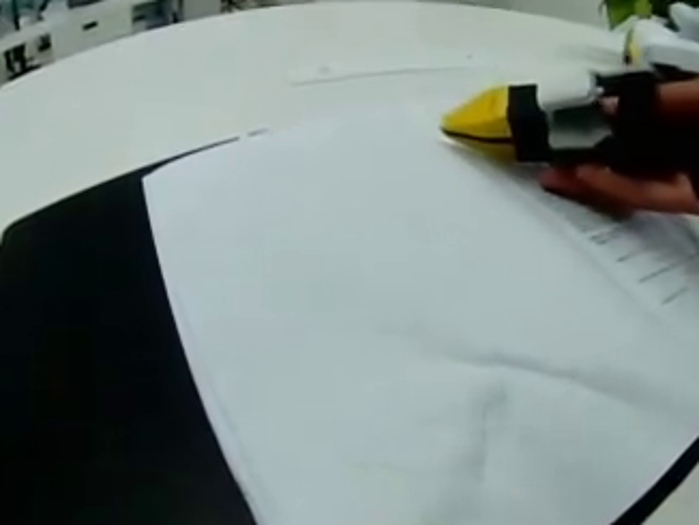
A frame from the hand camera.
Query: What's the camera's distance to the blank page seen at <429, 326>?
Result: Along the camera's viewing axis, the blank page seen at <429, 326> is 172 mm out.
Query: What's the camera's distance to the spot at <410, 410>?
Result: Along the camera's viewing axis, the spot at <410, 410> is 144 mm out.
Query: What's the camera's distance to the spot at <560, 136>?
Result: Along the camera's viewing axis, the spot at <560, 136> is 218 mm out.
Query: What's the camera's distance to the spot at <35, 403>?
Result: Along the camera's viewing axis, the spot at <35, 403> is 149 mm out.
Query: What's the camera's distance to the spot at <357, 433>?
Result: Along the camera's viewing axis, the spot at <357, 433> is 139 mm out.
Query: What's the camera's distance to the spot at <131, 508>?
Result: Along the camera's viewing axis, the spot at <131, 508> is 119 mm out.
